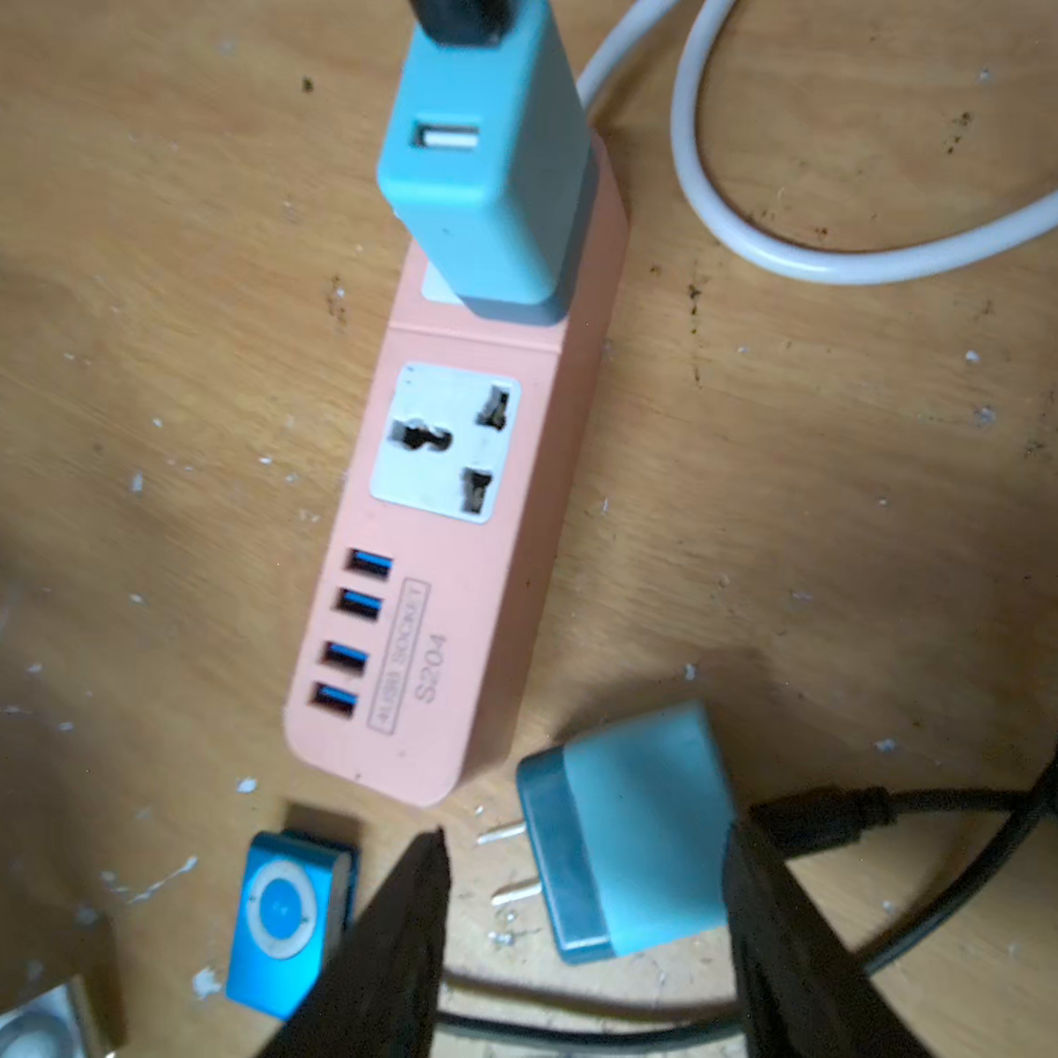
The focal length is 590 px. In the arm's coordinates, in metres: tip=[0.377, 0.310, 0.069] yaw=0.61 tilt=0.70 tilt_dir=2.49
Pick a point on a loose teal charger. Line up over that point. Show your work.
Loose teal charger: pixel (629, 824)
Where the gripper would land: (610, 813)
Gap right in the image ~ 0.005 m
Gap up in the image ~ -0.002 m
Image right, in the arm's axes = (cos(yaw), sin(yaw)) = (cos(0.61), sin(0.61)) = (0.820, 0.573)
Image up, in the arm's axes = (-sin(yaw), cos(yaw)) = (-0.573, 0.820)
Move = gap right * image right + gap up * image up = 0.005 * (0.820, 0.573) + (-0.002) * (-0.573, 0.820) = (0.005, 0.001) m
New position = tip + move = (0.377, 0.310) + (0.005, 0.001) = (0.382, 0.311) m
Length of the move = sqrt(0.005**2 + 0.001**2) = 0.005 m
Lined up already (within 0.02 m)? 0.005 < 0.02, so yes
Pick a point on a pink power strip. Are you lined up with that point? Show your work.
Pink power strip: pixel (473, 585)
Where the gripper would land: (610, 813)
Gap right in the image ~ -0.031 m
Gap up in the image ~ 0.045 m
Image right, in the arm's axes = (cos(yaw), sin(yaw)) = (cos(0.61), sin(0.61)) = (0.820, 0.573)
Image up, in the arm's axes = (-sin(yaw), cos(yaw)) = (-0.573, 0.820)
Move = gap right * image right + gap up * image up = -0.031 * (0.820, 0.573) + 0.045 * (-0.573, 0.820) = (-0.051, 0.019) m
New position = tip + move = (0.377, 0.310) + (-0.051, 0.019) = (0.326, 0.329) m
Length of the move = sqrt((-0.051)**2 + 0.019**2) = 0.054 m
Lined up (within 0.02 m)? 0.054 >= 0.02, so no
